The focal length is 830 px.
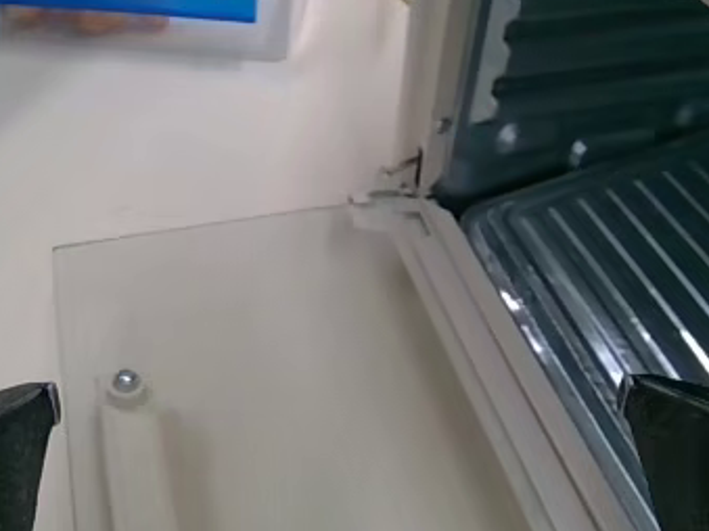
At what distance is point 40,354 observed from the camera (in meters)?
0.316

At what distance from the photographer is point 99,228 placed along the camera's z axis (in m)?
0.375

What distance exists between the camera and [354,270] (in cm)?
35.6

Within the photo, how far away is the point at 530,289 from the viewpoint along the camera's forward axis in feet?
0.984

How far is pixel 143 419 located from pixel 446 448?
105 millimetres

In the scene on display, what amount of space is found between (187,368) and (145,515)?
7.7cm

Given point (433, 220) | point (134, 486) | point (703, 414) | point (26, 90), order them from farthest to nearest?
point (26, 90) > point (433, 220) > point (134, 486) > point (703, 414)

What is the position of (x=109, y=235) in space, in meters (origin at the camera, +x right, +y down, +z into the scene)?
(-0.111, -0.014, 0.372)

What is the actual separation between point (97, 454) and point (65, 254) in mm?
113

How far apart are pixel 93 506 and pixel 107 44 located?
0.980 feet

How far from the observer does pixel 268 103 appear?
45.3cm

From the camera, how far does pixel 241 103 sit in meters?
0.452

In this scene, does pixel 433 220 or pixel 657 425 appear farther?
pixel 433 220

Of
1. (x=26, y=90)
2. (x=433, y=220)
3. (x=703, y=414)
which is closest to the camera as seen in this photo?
(x=703, y=414)

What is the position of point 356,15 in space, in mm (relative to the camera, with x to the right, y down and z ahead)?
(0, -152, 521)

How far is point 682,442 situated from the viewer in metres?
0.089

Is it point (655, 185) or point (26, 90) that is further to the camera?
point (26, 90)

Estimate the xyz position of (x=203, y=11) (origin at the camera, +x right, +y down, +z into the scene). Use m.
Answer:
(-0.079, -0.132, 0.438)

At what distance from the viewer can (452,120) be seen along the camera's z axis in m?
0.310

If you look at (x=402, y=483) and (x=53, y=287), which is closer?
(x=402, y=483)

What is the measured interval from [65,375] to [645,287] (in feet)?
0.702

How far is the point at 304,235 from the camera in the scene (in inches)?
14.66

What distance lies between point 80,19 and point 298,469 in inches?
12.37
